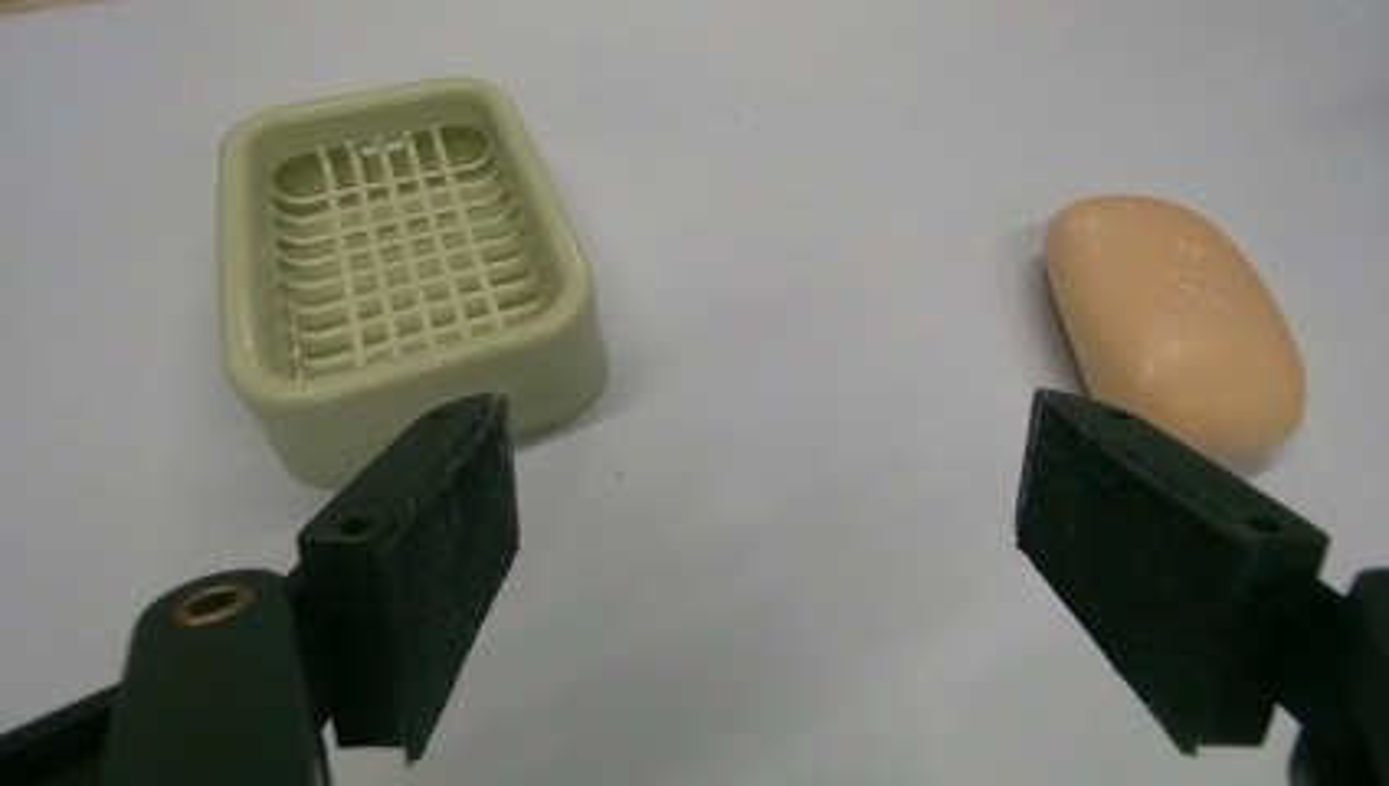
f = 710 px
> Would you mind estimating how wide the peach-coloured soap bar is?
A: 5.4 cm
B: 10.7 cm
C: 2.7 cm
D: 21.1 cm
A: 5.4 cm
